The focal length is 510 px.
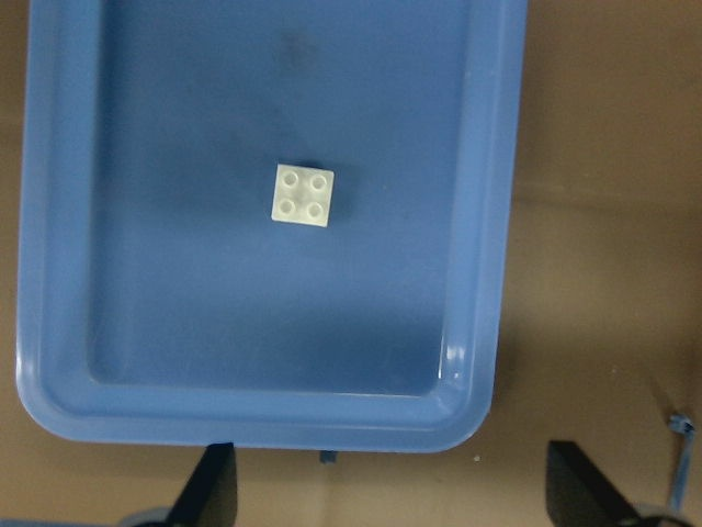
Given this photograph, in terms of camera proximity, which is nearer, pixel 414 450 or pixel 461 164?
pixel 414 450

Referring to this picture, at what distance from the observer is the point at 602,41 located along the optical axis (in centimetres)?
31.2

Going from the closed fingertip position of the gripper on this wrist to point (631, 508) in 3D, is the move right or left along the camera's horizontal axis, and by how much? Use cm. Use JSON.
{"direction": "right", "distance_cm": 4.9}

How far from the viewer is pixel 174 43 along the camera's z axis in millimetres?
288

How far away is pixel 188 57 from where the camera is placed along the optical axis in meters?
0.29

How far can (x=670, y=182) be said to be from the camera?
0.32 m

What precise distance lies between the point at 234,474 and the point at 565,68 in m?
0.29

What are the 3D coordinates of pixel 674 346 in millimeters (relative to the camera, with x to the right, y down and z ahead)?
(206, 54, 327)

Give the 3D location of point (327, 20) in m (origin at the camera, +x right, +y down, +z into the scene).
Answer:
(-0.017, -0.141, 0.296)

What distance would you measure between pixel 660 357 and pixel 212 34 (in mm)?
341

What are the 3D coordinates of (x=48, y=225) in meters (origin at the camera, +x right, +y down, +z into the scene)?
(-0.163, -0.020, 0.269)

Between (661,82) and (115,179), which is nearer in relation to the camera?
(115,179)

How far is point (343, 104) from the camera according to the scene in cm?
29.8

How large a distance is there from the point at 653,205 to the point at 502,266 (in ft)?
0.37

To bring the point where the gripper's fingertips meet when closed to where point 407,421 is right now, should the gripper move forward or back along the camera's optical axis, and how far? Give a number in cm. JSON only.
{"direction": "forward", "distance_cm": 13.4}

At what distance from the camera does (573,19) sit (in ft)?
1.02

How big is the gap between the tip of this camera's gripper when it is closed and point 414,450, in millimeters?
131

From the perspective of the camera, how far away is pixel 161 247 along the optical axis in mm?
293

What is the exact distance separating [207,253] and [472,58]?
0.19 m

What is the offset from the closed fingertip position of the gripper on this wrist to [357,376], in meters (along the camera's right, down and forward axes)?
(-0.011, 0.011, 0.149)

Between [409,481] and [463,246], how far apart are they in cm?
14.9

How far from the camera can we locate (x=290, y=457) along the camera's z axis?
0.30 metres

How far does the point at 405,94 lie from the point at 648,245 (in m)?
0.18

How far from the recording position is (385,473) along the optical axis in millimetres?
313
